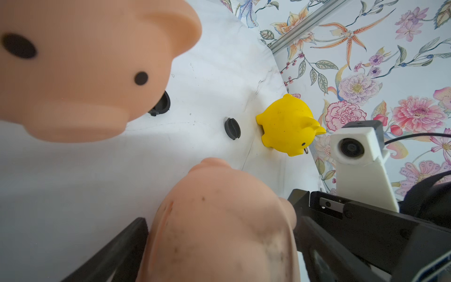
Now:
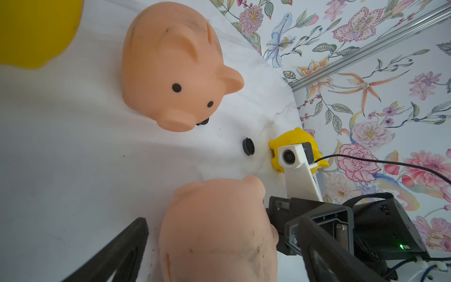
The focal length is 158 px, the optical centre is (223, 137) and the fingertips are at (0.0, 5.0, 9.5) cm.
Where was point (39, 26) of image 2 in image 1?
out of view
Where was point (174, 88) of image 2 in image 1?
[15, 48]
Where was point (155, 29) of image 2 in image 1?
out of view
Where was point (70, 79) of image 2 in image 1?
out of view
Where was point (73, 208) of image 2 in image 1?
out of view
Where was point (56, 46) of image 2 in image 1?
out of view
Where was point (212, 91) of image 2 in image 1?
[139, 50]
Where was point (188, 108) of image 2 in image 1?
[92, 94]
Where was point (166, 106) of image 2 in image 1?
[30, 101]
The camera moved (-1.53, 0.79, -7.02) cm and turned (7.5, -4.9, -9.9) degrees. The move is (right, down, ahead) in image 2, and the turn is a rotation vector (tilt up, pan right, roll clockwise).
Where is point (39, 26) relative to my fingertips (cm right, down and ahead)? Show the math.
Same point in image 1: out of view, so can't triangulate
Depth ≈ 8.9 cm
Right of the camera ≈ -10.5 cm
Down from the camera ≈ -5.9 cm
From the fingertips = (right, down, depth) - fingertips = (-10.5, -5.9, 8.9) - (0.0, 5.0, 9.5) = (-10.5, -10.9, -0.6) cm
Between the fingers? no
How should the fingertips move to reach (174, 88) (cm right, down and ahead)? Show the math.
Same point in image 1: (15, 48)
Lens distortion: small
Corrected for the turn = (15, 48) rotated by (-7.5, 4.9, 9.9) degrees = (74, 53)
Shift in x = 74 - 174 = -100 px
Pixels from centre = 74 - 223 = -149 px
Depth = (focal length · move right - pixels from centre · move ahead) / shift = (158 · (-1.53) - (-149) · (-7.02)) / (-100) = (-241.74 - 1045.98) / (-100) = -1287.72 / (-100) = 12.9 cm
Right of the camera ≈ -4.0 cm
Down from the camera ≈ -3.8 cm
From the fingertips = (right, down, depth) - fingertips = (-4.0, -3.8, 12.9) - (0.0, 5.0, 9.5) = (-4.0, -8.8, 3.4) cm
Between the fingers? no
